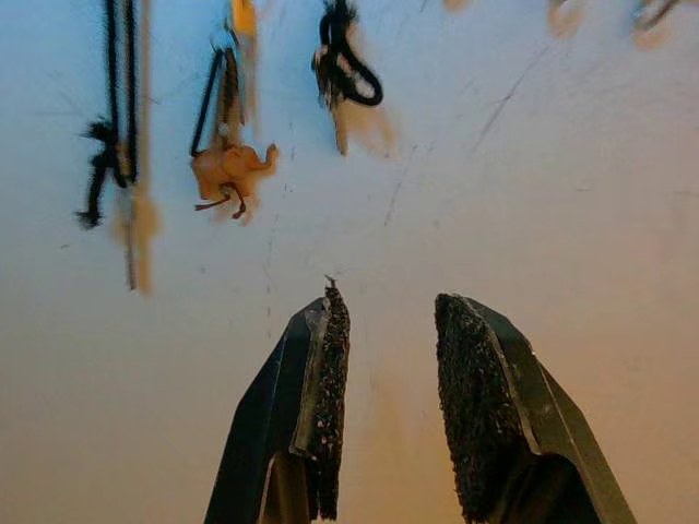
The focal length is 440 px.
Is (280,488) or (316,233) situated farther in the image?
(316,233)

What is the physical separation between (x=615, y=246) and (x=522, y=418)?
0.165 meters

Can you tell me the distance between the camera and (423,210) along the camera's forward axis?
0.196m

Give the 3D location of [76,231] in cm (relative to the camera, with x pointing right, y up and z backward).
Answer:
(-12.0, 1.1, -19.4)

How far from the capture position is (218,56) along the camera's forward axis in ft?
0.581

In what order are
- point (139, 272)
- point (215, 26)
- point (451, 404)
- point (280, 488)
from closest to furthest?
point (280, 488) < point (451, 404) < point (215, 26) < point (139, 272)

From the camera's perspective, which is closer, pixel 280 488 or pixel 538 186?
pixel 280 488

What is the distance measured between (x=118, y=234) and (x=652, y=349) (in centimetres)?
25.5

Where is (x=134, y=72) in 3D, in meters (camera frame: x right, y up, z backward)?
(-0.087, 0.075, -0.178)

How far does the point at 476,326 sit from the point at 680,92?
0.564 feet

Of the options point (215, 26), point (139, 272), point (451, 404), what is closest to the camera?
point (451, 404)

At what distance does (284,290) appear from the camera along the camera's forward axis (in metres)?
0.204

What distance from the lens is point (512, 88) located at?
0.605 feet

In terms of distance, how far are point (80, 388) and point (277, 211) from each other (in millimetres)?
130

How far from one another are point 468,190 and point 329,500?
14.9cm

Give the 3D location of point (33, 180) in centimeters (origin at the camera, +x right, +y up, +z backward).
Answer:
(-13.4, 3.2, -18.7)

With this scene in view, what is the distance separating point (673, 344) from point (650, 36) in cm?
14.0

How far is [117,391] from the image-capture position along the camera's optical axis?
0.699 feet

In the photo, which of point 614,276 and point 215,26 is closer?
point 215,26

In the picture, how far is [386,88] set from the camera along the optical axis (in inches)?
7.19

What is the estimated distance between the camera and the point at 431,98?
184 millimetres

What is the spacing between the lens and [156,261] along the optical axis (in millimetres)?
199

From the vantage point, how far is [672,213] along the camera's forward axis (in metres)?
0.199
